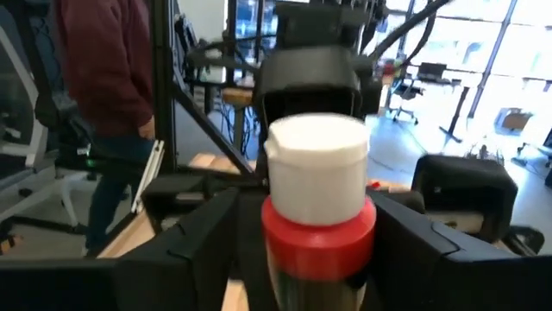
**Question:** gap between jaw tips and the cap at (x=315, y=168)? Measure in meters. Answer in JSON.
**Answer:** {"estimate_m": 0.05}

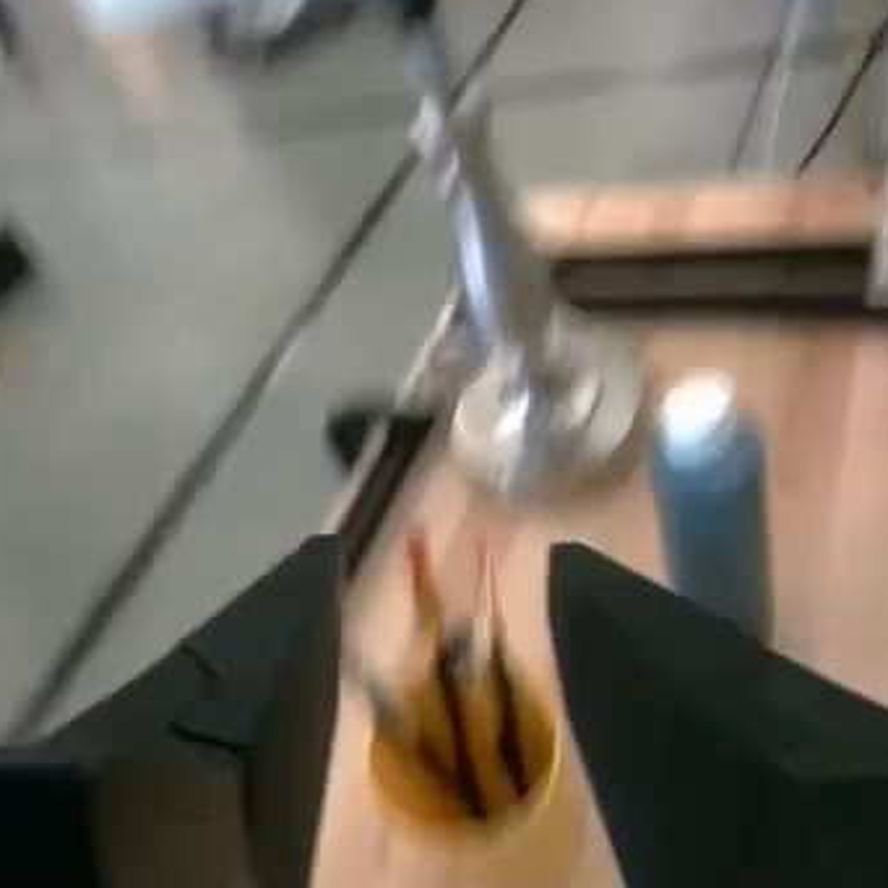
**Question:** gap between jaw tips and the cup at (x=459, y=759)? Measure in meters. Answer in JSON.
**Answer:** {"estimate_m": 0.28}

